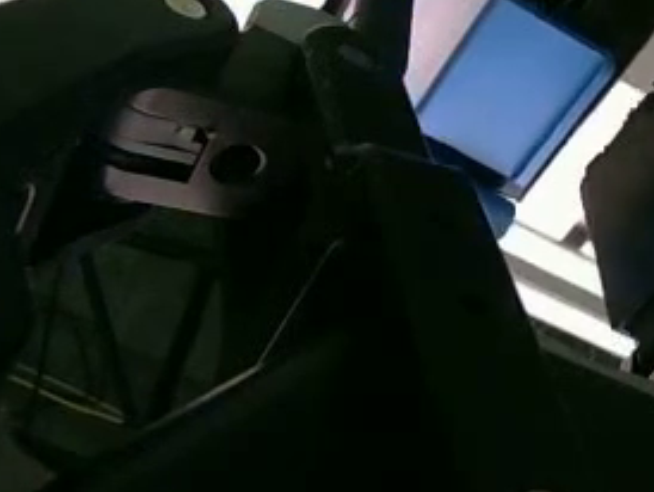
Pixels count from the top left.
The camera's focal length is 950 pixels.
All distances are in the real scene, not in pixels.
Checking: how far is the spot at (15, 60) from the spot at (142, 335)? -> 128.2 cm
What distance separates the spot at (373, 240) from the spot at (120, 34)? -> 3.4 cm
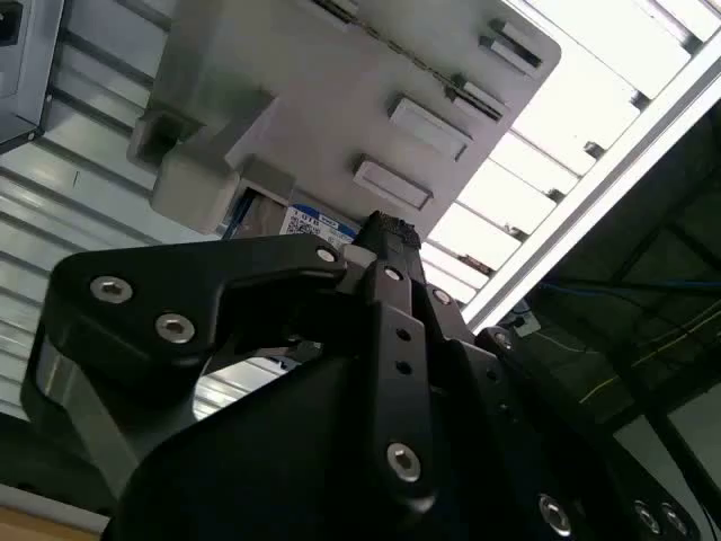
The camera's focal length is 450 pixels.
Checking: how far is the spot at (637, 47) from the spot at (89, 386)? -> 34.1 cm
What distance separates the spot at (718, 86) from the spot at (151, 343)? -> 37.0 cm
